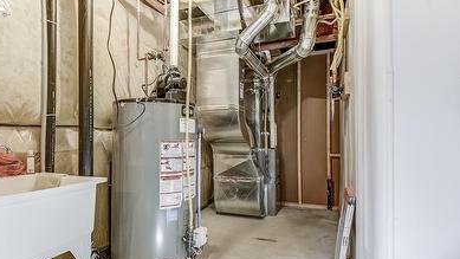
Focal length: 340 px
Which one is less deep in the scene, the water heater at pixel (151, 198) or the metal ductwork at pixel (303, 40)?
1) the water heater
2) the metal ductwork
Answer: 1)
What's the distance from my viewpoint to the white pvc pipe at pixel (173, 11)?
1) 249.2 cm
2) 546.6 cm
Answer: 1)
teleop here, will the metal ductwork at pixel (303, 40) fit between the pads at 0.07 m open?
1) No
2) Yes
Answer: 1)
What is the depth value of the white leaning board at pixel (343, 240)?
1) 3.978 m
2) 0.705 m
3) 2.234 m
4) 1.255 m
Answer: 3)
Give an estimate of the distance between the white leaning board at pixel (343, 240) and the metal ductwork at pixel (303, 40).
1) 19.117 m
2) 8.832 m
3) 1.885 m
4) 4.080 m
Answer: 3)
